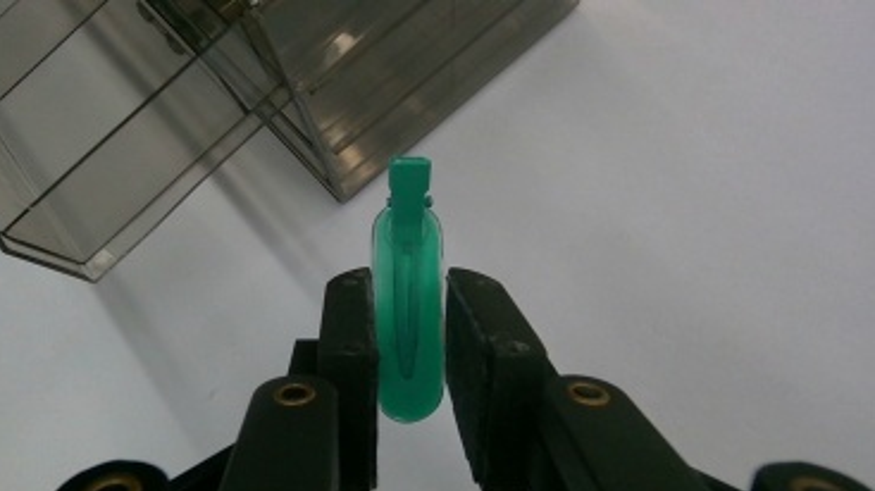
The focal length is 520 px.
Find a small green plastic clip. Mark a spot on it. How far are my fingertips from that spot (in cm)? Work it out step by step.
Where the fingertips would meet: pixel (409, 315), depth ≈ 11.2 cm
Small green plastic clip: pixel (406, 227), depth ≈ 9.6 cm
Ahead = object depth − fingertip depth = 9.6 − 11.2 = -1.6 cm
Right of the fingertips ≈ -0.2 cm
Down from the fingertips ≈ -1.7 cm
Straight-line distance = √(ahead² + right² + down²) = √((-1.6)² + (-0.2)² + (-1.7)²) = 2.3 cm
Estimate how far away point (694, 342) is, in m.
0.177
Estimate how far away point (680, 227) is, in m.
0.188
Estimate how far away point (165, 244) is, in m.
0.222
